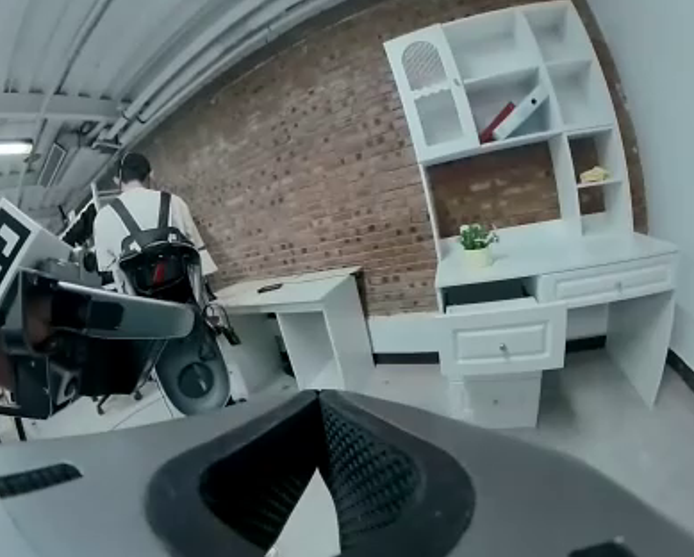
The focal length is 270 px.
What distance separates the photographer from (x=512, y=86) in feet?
3.741

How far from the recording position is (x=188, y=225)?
3.646ft

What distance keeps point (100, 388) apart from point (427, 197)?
4.495 feet

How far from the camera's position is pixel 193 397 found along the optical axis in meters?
1.095

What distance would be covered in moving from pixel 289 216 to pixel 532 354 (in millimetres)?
1702

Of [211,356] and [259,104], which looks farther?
[259,104]

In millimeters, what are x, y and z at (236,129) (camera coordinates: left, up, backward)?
(883, 1208, -1881)

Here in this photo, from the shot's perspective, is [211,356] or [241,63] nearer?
[211,356]

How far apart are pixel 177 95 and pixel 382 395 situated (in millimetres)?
2859

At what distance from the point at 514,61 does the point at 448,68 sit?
18.07 inches

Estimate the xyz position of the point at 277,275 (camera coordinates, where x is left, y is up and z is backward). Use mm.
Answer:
(562, 19, -2123)

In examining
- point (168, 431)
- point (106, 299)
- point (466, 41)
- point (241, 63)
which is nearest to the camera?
point (168, 431)

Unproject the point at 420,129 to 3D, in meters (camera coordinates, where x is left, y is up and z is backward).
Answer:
(-0.363, 0.712, -1.177)

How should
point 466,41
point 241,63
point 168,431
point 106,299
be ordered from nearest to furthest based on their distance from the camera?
point 168,431 → point 106,299 → point 466,41 → point 241,63

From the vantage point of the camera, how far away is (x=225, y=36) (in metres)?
1.376

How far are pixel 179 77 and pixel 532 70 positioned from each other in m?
2.432

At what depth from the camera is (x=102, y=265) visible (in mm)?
949

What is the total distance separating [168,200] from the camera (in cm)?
101.3

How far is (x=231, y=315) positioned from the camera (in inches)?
69.49

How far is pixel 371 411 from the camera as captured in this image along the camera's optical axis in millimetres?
93

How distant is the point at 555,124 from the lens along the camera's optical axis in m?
0.984

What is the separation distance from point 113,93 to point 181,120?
0.876 metres

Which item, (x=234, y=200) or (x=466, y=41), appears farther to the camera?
(x=234, y=200)
